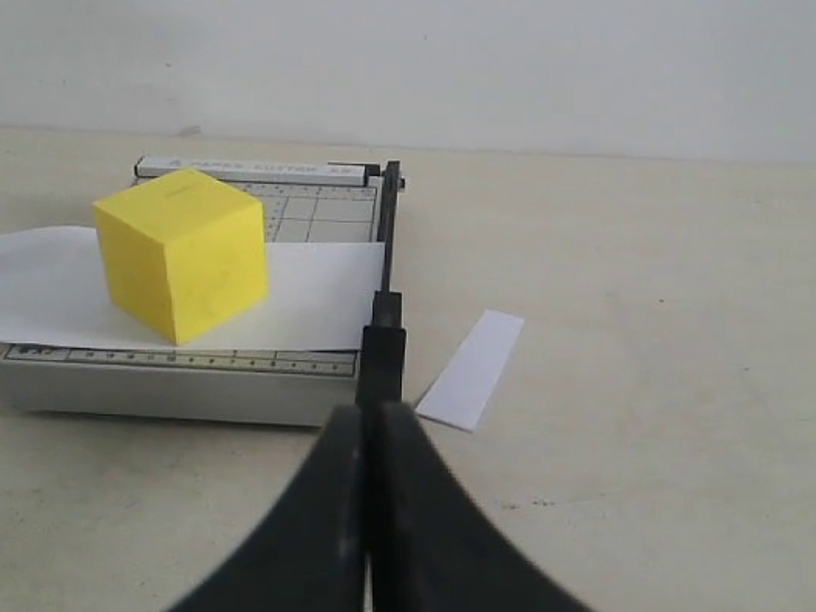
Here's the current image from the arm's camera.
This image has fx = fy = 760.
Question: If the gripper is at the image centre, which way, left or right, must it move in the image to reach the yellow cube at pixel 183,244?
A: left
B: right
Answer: A

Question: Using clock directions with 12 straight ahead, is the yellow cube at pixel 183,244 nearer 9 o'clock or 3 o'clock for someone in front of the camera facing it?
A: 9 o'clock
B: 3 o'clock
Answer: B

